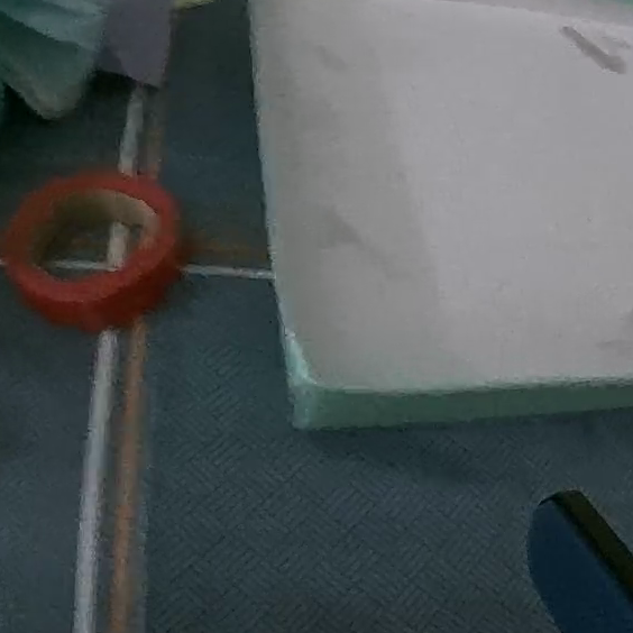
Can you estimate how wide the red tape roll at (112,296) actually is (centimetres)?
It's about 5.6 centimetres across.
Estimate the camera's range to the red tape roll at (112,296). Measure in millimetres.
Looks like 206 millimetres.
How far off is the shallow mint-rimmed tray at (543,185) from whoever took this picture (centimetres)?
Somewhere near 25.3 centimetres.
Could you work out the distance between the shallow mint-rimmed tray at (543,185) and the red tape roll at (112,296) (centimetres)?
About 17.1 centimetres.
